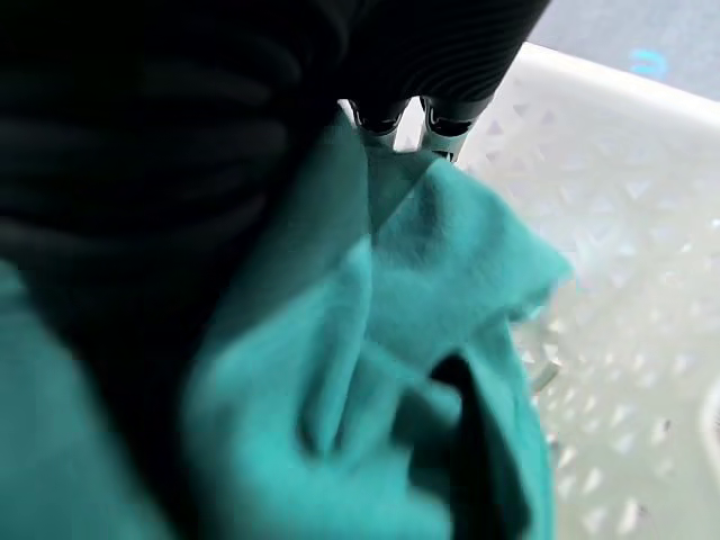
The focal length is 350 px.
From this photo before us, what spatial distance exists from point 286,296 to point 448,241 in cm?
4.2

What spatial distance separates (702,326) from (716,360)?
11mm

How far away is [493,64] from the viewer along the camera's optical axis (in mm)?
75

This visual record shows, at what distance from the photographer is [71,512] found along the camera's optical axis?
51 millimetres

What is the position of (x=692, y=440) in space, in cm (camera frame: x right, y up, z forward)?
(11.1, -4.9, 11.1)

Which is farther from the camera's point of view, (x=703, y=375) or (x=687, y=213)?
(x=687, y=213)

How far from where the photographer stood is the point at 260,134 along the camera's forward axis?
0.061m

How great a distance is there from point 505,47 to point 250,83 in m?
0.053

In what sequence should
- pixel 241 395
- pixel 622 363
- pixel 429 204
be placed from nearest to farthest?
pixel 241 395
pixel 429 204
pixel 622 363

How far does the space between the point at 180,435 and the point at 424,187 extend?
0.254ft

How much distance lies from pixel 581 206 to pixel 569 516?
0.383 feet

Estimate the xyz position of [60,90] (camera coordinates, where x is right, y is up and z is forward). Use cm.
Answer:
(-3.5, 2.4, 4.4)

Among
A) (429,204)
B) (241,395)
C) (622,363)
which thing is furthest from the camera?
(622,363)

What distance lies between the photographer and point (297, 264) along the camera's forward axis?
0.242ft

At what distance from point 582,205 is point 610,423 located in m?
0.088

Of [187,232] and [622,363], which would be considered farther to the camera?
[622,363]

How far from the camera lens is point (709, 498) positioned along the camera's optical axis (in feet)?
0.334

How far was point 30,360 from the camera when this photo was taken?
0.056 meters

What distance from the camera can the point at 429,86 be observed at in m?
0.080

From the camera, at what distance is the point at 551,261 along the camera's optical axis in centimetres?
10.3

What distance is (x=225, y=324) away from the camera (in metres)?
0.066

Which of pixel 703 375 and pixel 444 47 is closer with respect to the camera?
pixel 444 47

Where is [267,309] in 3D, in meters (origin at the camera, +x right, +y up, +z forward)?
(-0.015, -0.004, 0.068)
